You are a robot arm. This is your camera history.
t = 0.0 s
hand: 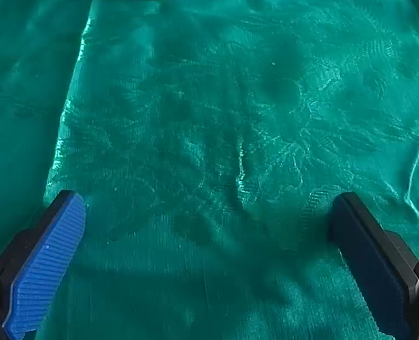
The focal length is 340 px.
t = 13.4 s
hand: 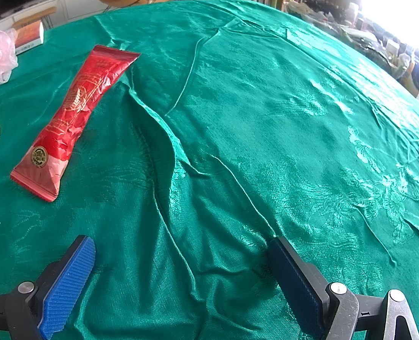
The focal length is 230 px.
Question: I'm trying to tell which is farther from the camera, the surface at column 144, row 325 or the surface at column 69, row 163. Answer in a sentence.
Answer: The farther one is the surface at column 69, row 163.

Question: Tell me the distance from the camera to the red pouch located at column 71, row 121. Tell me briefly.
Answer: Somewhere near 12.1 centimetres.

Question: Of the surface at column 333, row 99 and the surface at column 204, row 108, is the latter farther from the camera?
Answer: no

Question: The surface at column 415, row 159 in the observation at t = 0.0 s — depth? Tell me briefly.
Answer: Roughly 11.8 centimetres from the viewpoint.

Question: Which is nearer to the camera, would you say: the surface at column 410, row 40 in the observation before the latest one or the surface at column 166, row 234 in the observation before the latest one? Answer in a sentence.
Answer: The surface at column 166, row 234 in the observation before the latest one is closest.

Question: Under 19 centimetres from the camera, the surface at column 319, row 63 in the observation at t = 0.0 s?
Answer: yes

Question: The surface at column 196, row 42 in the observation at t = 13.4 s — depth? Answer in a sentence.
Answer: That's 25.1 centimetres.

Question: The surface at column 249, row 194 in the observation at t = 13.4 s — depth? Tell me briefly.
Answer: 12.4 centimetres.

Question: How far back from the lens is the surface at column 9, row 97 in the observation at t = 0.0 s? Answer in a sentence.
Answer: It's about 13.6 centimetres away.

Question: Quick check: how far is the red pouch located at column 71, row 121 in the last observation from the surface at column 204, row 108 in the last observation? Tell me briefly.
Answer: Close to 9.2 centimetres.

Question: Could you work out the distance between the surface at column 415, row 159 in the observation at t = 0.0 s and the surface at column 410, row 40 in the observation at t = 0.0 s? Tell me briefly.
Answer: Best guess: 7.6 centimetres.

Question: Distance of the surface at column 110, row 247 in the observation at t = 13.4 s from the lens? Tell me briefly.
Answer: About 9.9 centimetres from the camera.

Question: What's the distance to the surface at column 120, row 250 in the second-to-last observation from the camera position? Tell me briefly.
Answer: Somewhere near 10.6 centimetres.

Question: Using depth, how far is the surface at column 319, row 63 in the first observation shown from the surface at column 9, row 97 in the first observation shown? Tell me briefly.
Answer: approx 14.2 centimetres

